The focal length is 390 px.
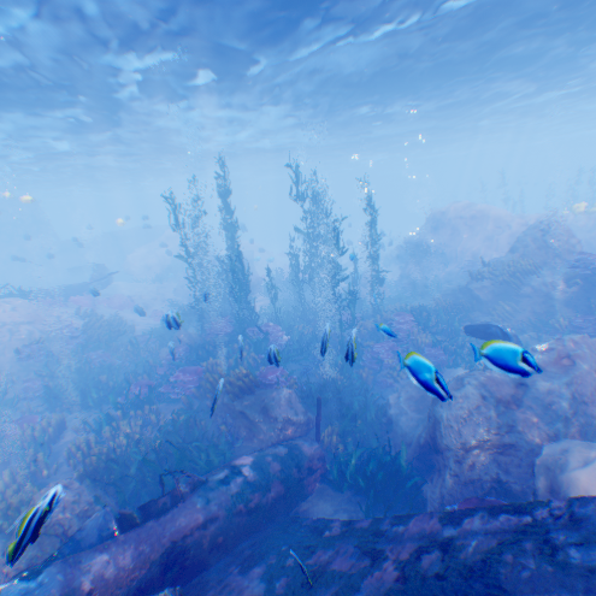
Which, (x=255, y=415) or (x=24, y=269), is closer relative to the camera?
(x=255, y=415)

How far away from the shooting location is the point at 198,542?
21.1 ft

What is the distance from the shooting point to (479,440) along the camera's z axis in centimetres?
781

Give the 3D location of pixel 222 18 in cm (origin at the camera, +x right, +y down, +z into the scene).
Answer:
(-251, -929, 1289)

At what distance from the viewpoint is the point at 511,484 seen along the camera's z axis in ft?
24.4

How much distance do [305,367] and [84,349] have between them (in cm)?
1088

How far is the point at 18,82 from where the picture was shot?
53.0 feet

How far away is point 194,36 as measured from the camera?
1391 cm

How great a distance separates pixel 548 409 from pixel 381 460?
3.87 meters

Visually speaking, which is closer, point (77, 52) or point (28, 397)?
point (77, 52)

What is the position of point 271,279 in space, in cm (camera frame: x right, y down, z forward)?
(-122, -82, 1794)

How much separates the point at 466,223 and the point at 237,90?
1670 centimetres

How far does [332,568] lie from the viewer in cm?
559

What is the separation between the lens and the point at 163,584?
19.5ft

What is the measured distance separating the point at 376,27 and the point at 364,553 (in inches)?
664

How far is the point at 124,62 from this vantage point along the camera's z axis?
15.3 metres

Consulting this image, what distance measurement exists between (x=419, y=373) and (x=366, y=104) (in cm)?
2618

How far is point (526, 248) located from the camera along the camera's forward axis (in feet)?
56.5

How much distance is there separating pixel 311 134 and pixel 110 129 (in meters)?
16.0

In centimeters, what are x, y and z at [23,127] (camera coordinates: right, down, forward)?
(-1563, -973, 2223)

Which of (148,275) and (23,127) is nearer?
(23,127)

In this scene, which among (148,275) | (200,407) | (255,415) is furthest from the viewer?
(148,275)

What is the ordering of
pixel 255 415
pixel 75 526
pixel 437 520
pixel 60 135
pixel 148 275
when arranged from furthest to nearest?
1. pixel 148 275
2. pixel 60 135
3. pixel 255 415
4. pixel 75 526
5. pixel 437 520
